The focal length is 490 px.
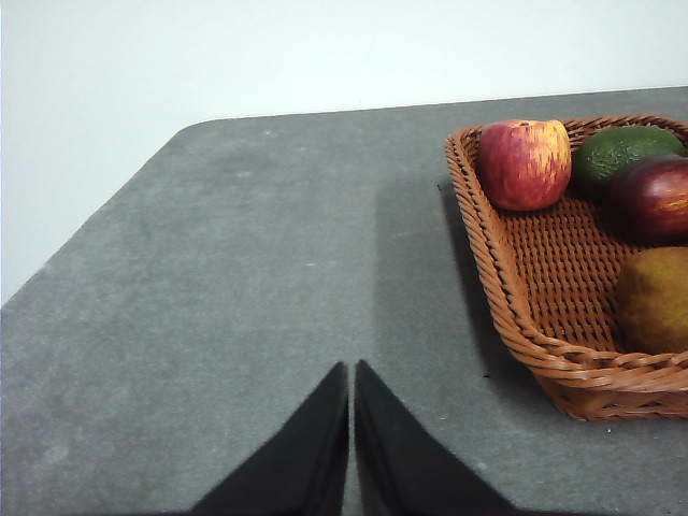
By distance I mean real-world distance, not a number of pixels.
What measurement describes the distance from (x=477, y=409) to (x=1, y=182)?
2.687ft

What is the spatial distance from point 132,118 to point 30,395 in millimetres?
533

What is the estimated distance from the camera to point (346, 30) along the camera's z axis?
0.650 meters

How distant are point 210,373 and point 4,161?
0.676 metres

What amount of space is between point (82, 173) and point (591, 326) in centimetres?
75.5

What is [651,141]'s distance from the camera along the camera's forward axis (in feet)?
1.190

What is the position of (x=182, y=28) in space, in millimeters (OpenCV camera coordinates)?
(-226, -307, 653)

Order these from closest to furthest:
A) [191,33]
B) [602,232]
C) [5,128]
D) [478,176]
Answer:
[602,232], [478,176], [191,33], [5,128]

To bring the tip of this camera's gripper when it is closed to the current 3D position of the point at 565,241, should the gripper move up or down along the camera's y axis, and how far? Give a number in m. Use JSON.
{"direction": "up", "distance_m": 0.042}

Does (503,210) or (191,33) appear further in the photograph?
(191,33)

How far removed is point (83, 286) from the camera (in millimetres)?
379

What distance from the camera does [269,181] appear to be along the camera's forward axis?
520 mm

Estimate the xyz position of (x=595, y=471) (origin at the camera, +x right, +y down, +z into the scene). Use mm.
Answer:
(109, 96, 220)

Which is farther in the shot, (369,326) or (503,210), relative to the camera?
(503,210)

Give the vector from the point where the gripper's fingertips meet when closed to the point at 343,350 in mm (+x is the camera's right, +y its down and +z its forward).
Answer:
(-6, 27, 174)

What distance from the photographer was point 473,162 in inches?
15.80

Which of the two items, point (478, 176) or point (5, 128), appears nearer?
point (478, 176)

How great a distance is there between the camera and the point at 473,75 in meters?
0.680

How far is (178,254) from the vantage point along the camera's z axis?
407mm

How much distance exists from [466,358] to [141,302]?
0.760 feet

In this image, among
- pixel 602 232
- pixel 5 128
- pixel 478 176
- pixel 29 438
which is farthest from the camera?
pixel 5 128

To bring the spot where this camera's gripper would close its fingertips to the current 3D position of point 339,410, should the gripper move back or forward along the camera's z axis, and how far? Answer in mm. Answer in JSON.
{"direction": "back", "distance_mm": 26}

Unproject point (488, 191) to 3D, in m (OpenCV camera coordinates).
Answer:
(0.108, -0.053, 0.388)

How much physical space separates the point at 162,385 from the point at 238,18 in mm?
532

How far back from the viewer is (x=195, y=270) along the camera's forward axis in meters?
0.384

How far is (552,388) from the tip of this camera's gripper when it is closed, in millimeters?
155

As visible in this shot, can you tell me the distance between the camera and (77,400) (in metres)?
0.281
